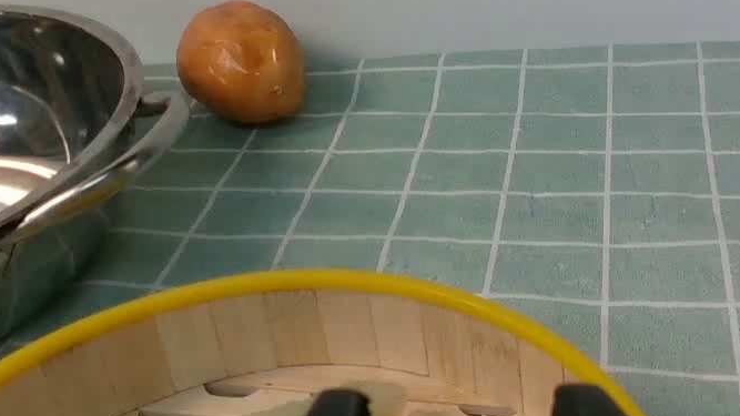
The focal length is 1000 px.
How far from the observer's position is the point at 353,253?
44.7 centimetres

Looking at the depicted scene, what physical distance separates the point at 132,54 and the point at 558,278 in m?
0.22

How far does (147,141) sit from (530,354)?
0.18 m

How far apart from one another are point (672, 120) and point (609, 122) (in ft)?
0.10

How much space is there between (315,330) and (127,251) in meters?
0.16

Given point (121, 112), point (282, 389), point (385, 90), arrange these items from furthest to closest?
1. point (385, 90)
2. point (121, 112)
3. point (282, 389)

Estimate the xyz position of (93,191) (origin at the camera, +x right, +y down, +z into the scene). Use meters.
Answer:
(-0.103, -0.006, 0.382)

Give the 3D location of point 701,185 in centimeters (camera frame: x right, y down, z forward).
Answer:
(14.8, -1.0, 44.3)

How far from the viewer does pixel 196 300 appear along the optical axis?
34.9 cm

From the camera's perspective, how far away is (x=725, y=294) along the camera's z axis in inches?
14.80

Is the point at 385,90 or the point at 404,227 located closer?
the point at 404,227

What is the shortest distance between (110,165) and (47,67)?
152 mm

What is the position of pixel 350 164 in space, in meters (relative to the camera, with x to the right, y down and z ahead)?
(-0.010, -0.022, 0.518)

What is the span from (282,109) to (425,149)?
0.09m

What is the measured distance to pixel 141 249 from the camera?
48.2 centimetres

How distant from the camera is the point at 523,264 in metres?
0.42

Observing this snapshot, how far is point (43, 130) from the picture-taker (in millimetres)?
528

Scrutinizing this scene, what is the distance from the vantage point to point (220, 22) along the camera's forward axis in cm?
54.1

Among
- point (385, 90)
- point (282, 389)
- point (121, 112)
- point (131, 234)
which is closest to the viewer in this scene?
point (282, 389)

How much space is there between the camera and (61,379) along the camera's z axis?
340 millimetres

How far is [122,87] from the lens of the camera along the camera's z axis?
0.45 metres

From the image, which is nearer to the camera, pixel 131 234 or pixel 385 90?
pixel 131 234

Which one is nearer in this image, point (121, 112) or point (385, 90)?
point (121, 112)
